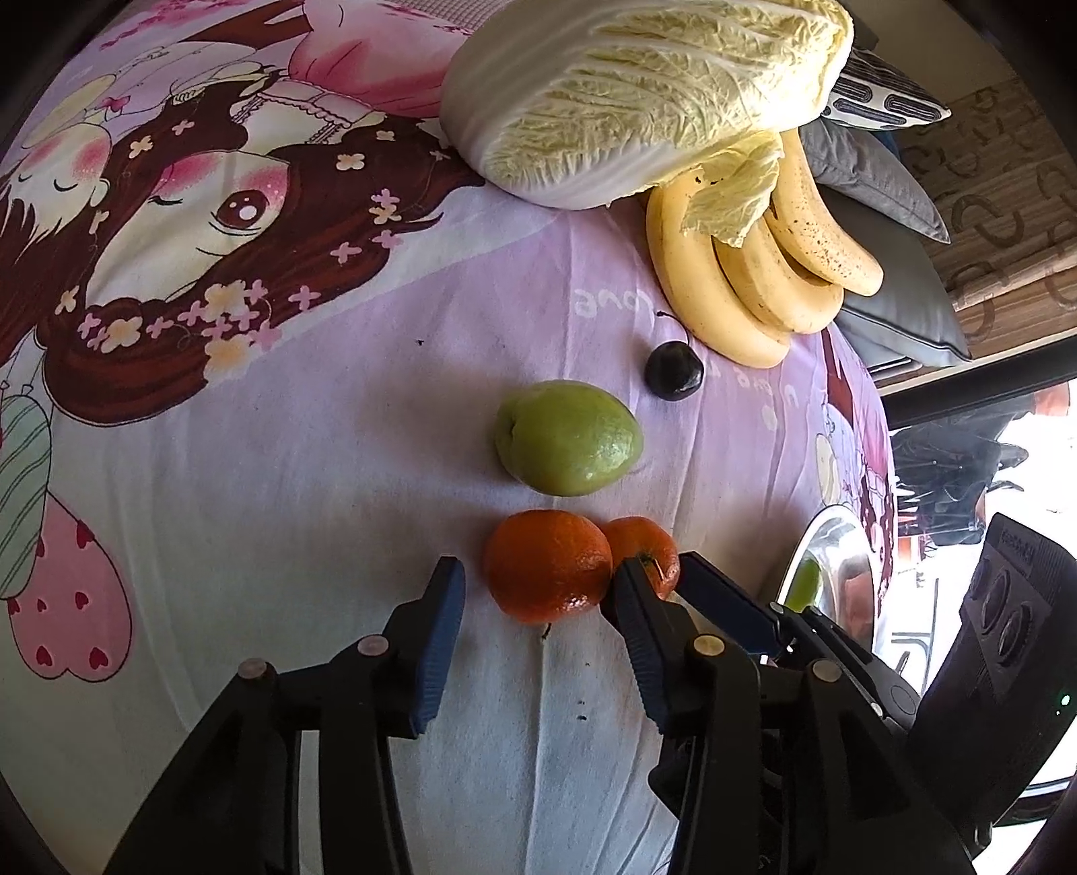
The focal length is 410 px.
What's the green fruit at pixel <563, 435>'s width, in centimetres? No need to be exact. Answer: 4 centimetres
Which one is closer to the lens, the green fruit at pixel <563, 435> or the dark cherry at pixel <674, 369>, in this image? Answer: The green fruit
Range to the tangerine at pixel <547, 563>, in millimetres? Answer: 114 millimetres
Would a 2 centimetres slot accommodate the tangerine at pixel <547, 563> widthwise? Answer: No
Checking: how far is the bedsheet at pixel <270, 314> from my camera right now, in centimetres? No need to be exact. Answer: 11 centimetres
